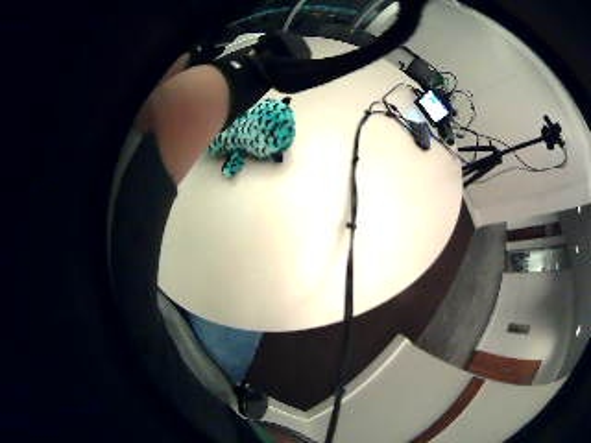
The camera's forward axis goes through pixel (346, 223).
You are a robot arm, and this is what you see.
From the lens, the point at (x=357, y=139) is about 26.0 cm away.
